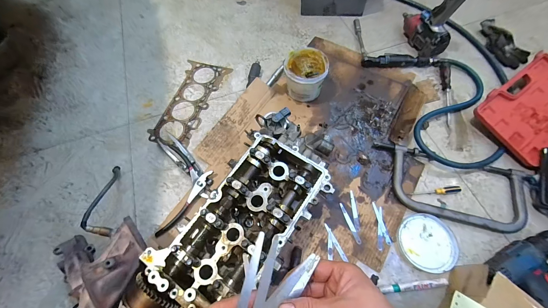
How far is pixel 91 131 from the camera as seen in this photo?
732mm

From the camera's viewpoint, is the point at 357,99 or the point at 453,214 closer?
the point at 453,214

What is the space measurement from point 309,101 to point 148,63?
595 mm

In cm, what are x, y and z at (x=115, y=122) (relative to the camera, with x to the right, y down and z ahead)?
(-48.8, -9.6, 73.4)

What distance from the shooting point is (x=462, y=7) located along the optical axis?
0.91 m

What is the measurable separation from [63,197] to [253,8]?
899 millimetres

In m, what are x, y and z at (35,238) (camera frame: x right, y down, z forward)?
(-0.590, 0.208, 0.588)

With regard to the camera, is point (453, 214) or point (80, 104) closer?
point (453, 214)

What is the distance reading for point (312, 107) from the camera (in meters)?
0.71

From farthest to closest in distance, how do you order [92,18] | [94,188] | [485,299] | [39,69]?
[92,18] → [39,69] → [94,188] → [485,299]

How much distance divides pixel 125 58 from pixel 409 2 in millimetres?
1066

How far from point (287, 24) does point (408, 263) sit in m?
0.85

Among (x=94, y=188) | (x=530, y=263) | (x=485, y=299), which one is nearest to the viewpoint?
(x=485, y=299)

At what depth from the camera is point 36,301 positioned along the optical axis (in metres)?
0.52

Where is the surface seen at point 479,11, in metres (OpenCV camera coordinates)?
(0.748, -0.519, 0.868)

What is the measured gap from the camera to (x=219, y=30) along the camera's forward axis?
0.90 m

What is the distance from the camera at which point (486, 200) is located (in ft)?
1.88

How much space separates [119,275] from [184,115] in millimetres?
452

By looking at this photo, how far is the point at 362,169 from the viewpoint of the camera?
614mm

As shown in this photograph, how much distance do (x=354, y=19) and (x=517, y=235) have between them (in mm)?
790

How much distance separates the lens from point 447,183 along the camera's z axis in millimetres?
591

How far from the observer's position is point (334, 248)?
0.54 m

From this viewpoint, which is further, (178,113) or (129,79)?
(129,79)
